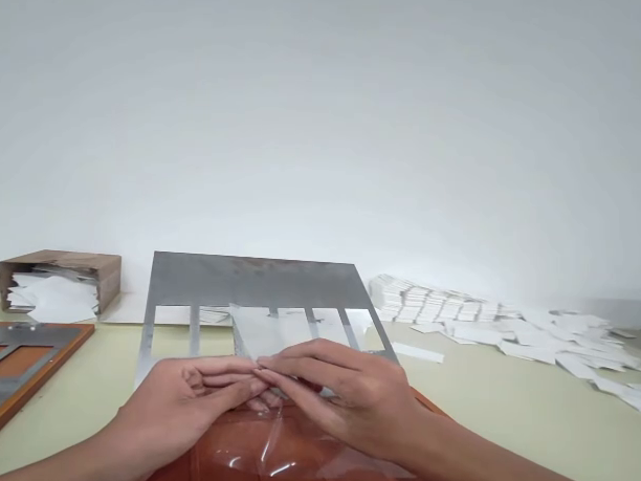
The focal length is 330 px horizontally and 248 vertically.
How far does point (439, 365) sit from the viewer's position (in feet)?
1.591

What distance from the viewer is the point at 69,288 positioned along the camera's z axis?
1.614ft

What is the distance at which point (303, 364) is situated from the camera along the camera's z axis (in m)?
0.207

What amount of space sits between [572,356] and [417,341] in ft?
0.831

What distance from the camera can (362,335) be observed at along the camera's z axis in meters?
0.393

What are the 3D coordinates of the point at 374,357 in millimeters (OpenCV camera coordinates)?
(36, 102, 207)

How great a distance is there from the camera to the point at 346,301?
1.422ft

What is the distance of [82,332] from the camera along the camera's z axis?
0.387 metres

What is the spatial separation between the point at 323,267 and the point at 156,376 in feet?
1.006

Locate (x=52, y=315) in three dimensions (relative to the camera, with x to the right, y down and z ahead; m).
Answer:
(-0.391, 0.144, 0.426)

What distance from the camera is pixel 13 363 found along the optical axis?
0.943ft

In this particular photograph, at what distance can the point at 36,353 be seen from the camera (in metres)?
0.311

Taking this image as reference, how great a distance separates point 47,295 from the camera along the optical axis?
17.85 inches

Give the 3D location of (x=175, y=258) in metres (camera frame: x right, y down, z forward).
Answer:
(-0.180, 0.031, 0.391)

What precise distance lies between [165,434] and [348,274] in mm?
353
